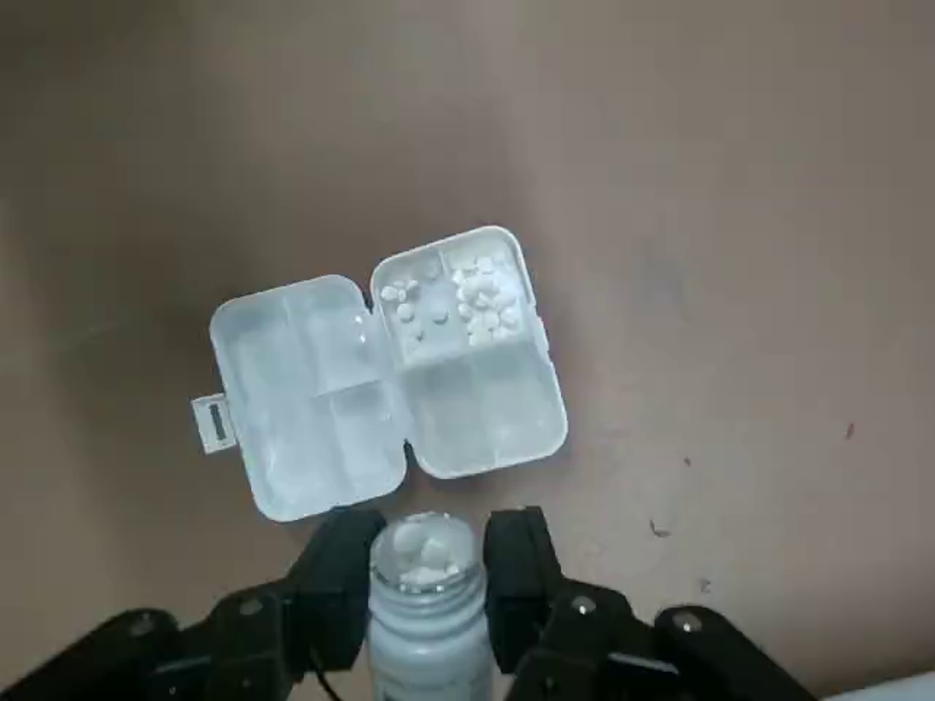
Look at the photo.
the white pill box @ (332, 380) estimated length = 16.3 cm.
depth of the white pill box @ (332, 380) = 27.4 cm.
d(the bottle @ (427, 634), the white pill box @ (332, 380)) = 17.6 cm.
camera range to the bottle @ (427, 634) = 11.4 cm.
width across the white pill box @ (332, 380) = 10.2 cm.
